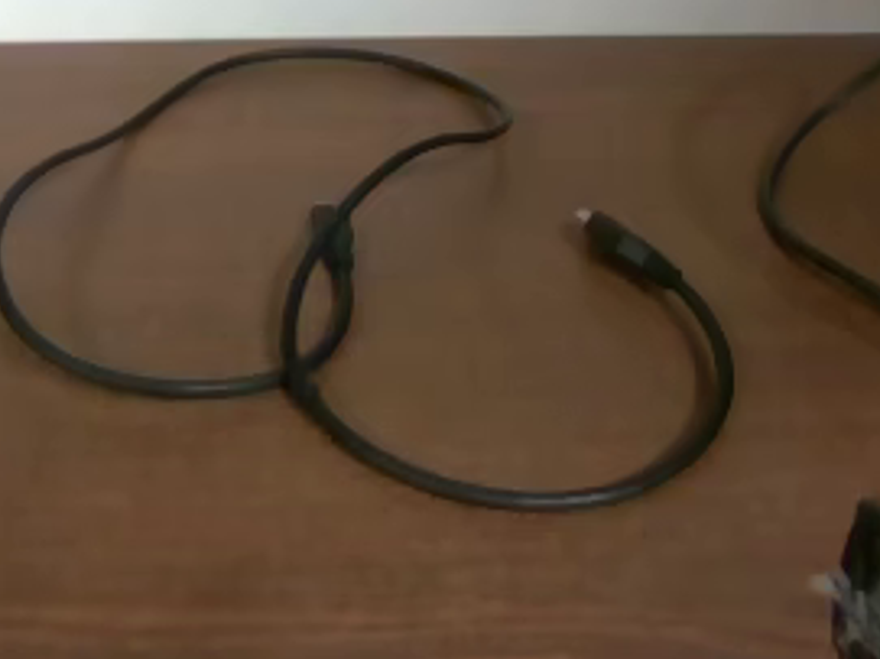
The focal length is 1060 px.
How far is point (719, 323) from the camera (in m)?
0.40
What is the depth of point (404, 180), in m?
0.48
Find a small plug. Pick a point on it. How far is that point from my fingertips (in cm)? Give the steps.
Where the fingertips would meet: at (320, 571), depth ≈ 9.5 cm
Small plug: at (625, 251), depth ≈ 41.8 cm
Forward = object depth − fingertip depth = 41.8 − 9.5 = 32.3 cm
Right of the fingertips ≈ 12.0 cm
Down from the fingertips ≈ -0.8 cm
Distance = √(forward² + right² + down²) = √(32.3² + 12.0² + (-0.8)²) = 34.5 cm
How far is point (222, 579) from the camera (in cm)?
29.3
